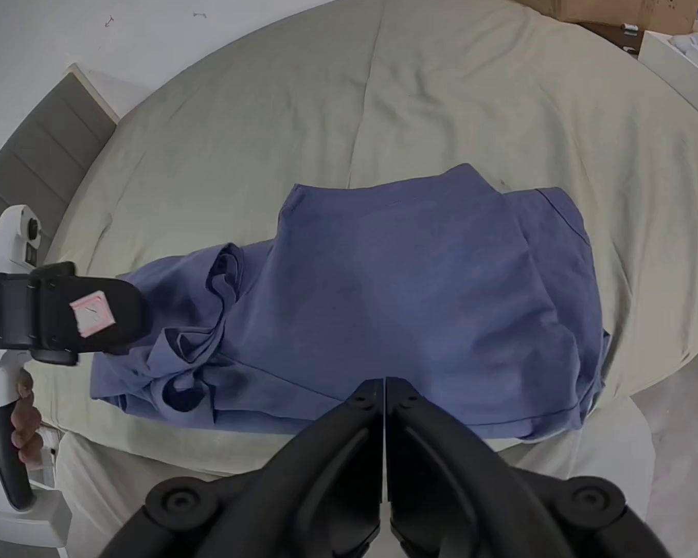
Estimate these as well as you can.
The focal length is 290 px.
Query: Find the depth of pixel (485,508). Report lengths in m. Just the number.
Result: 0.042
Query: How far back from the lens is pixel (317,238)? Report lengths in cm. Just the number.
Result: 21.5
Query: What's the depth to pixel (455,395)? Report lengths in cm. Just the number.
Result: 14.0
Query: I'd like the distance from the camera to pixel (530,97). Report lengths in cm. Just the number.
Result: 23.9
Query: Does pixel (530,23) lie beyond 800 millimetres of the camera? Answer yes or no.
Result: no
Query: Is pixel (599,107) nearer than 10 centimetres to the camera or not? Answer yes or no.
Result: no
